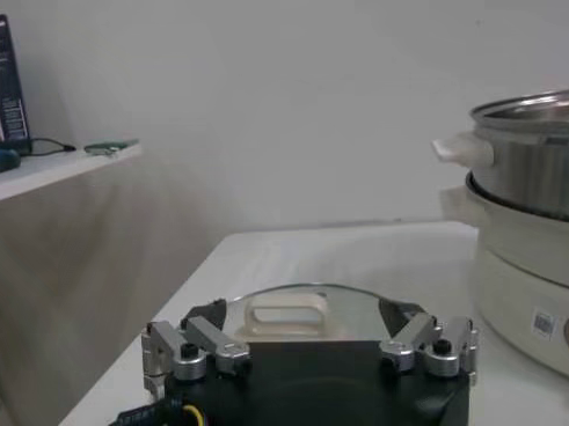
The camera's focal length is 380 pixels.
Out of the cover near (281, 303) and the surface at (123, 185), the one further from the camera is the surface at (123, 185).
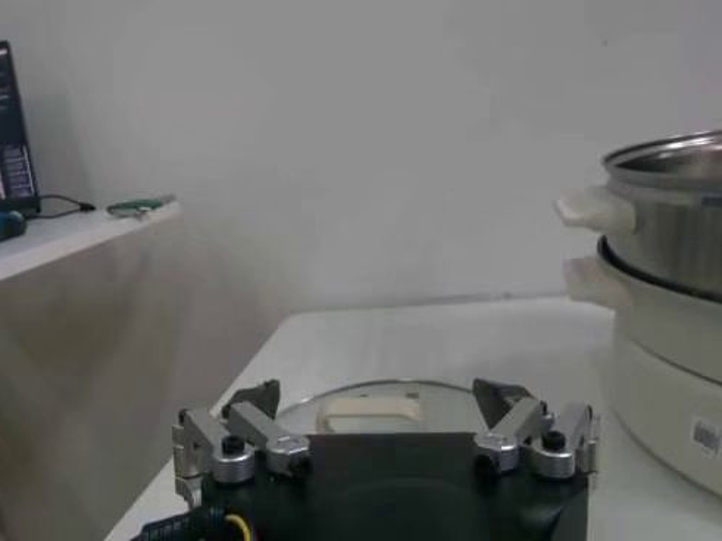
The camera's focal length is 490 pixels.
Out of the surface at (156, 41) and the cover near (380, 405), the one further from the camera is the surface at (156, 41).
